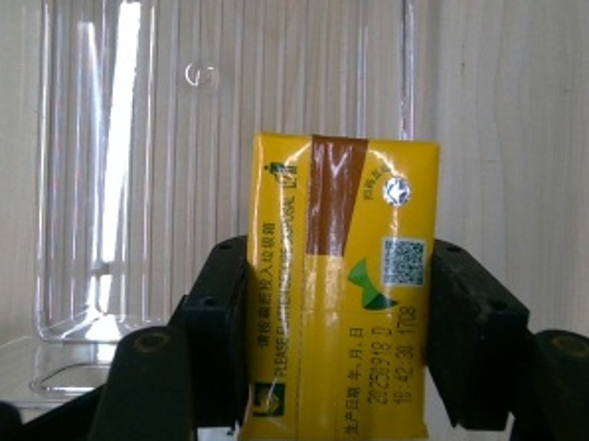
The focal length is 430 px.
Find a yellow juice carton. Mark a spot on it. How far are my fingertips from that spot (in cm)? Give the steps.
Where the fingertips would meet: pixel (325, 262), depth ≈ 11.2 cm
Yellow juice carton: pixel (342, 190), depth ≈ 7.4 cm
Ahead = object depth − fingertip depth = 7.4 − 11.2 = -3.8 cm
Right of the fingertips ≈ 0.0 cm
Down from the fingertips ≈ -1.5 cm
Straight-line distance = √(ahead² + right² + down²) = √((-3.8)² + 0.0² + (-1.5)²) = 4.1 cm
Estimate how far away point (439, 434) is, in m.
0.21
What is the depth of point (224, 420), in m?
0.07
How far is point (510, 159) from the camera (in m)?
0.21
